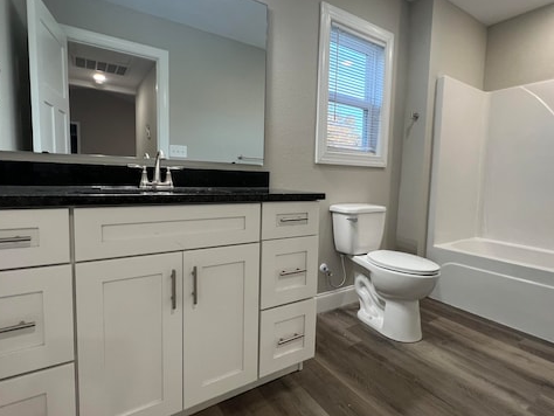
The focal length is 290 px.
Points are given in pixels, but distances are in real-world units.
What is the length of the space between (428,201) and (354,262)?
0.84 metres

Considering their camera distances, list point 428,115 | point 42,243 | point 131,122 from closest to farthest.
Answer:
point 42,243
point 131,122
point 428,115

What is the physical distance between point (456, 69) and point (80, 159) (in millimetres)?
2774

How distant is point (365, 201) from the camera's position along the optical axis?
2223 millimetres

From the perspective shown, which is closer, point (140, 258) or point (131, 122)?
point (140, 258)

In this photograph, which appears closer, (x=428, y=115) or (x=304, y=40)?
(x=304, y=40)

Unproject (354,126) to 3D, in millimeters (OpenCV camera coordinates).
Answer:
(602, -621, 2139)

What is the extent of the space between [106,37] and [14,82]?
405 mm

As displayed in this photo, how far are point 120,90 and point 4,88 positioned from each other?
1.30ft

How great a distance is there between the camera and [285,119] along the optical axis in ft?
5.90

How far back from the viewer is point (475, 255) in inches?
78.5

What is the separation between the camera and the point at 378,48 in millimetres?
2150

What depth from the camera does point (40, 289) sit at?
33.7 inches

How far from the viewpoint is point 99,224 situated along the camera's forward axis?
92cm

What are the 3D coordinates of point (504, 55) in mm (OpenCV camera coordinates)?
(2085, -1398, 2435)

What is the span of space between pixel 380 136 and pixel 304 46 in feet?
2.93

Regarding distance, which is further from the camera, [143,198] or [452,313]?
[452,313]

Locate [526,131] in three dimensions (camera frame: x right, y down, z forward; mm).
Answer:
(2114, -651, 2251)

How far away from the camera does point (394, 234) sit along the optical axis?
7.99 feet

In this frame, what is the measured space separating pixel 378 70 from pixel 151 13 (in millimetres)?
1590

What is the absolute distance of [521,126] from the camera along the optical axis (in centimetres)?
228

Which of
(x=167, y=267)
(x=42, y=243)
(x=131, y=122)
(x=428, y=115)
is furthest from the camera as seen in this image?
(x=428, y=115)

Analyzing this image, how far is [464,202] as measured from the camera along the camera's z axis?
2.46 m
